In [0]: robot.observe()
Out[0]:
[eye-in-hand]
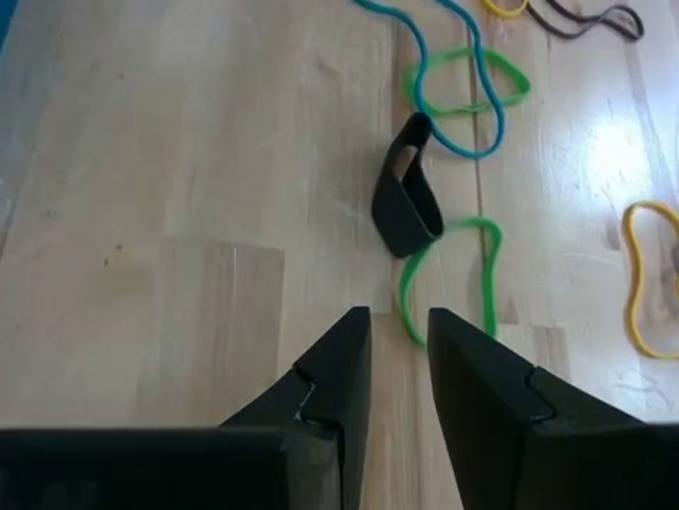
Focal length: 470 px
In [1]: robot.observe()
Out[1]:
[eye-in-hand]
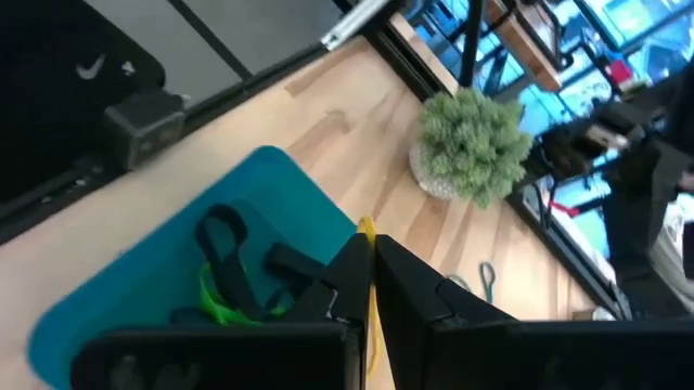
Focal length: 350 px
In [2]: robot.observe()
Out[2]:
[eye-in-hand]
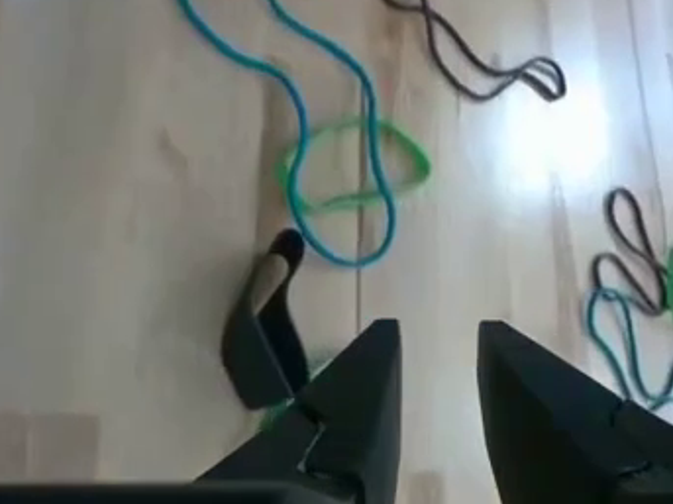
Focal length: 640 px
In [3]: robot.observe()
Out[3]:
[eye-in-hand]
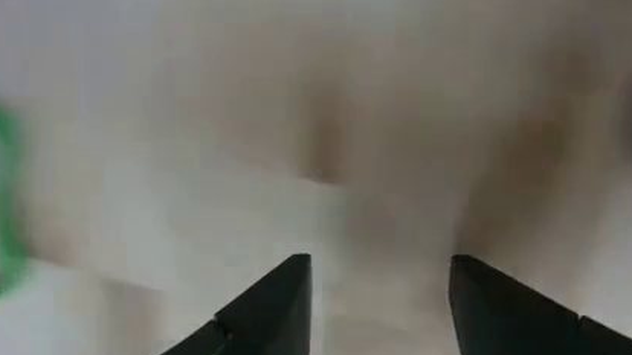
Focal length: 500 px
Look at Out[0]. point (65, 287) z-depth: 15.3 centimeters
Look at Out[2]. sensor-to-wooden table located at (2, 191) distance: 19.1 centimeters
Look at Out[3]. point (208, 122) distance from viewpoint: 11.0 centimeters
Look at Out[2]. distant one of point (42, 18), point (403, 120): point (403, 120)
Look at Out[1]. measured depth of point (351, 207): 38.7 centimeters
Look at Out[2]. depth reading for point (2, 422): 17.9 centimeters
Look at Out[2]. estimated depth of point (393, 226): 26.3 centimeters
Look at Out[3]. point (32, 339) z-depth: 16.0 centimeters
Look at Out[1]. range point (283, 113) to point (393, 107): 20.7 centimeters
